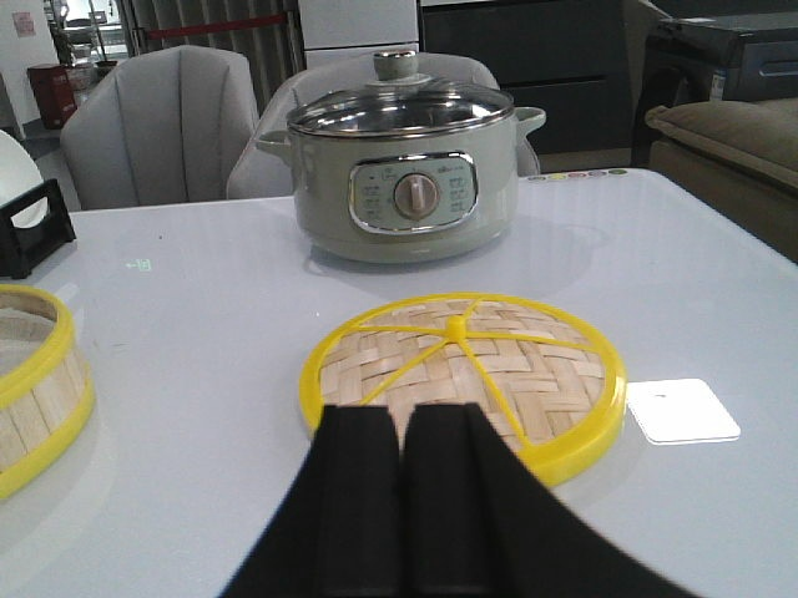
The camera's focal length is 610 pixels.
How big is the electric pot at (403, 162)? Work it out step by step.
Actual size ≈ 25.6 cm
Edge pixels: (289, 115), (513, 214)
Apparent size = √((513 - 289)² + (214 - 115)²) = 245 px
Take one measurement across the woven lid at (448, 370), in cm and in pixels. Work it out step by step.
Actual size ≈ 21.7 cm
Edge pixels: (324, 341), (623, 412)
Apparent size = √((623 - 324)² + (412 - 341)²) = 307 px
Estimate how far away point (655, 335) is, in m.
0.48
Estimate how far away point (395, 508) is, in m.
0.09
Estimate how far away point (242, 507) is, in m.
0.35
